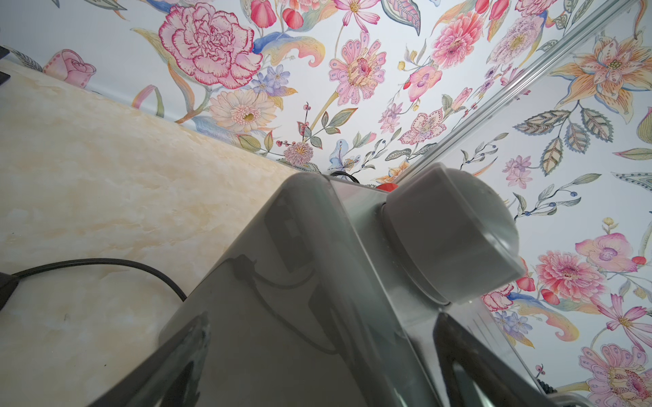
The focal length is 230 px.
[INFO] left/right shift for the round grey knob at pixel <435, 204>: 62 millimetres to the right
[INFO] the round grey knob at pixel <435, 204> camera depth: 126 millimetres
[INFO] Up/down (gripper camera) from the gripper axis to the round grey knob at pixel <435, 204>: up
